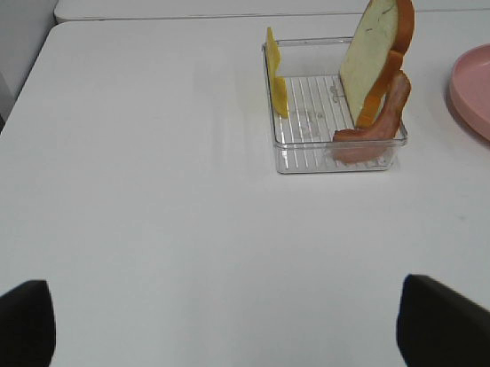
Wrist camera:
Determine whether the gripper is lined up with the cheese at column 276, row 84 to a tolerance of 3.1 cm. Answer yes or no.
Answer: no
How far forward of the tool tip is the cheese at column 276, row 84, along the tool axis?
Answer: Estimated 41.5 cm.
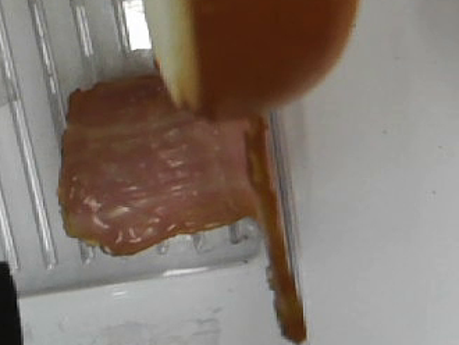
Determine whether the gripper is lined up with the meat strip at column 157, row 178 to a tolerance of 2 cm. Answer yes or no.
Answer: no
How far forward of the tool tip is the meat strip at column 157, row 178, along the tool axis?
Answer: Estimated 6.4 cm.
